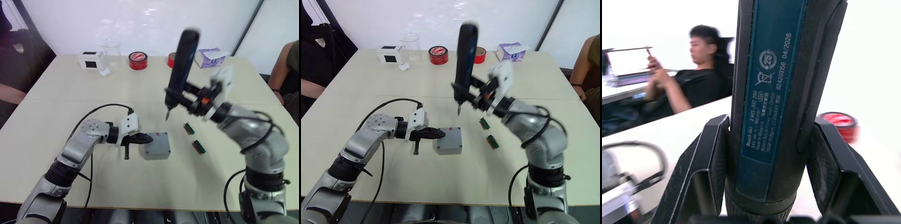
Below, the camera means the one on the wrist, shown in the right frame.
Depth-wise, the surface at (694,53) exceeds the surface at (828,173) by 37.9 inches.
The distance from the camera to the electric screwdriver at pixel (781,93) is 2.4 inches.
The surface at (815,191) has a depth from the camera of 2.8 inches.
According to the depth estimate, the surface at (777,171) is 2.9 inches from the camera.
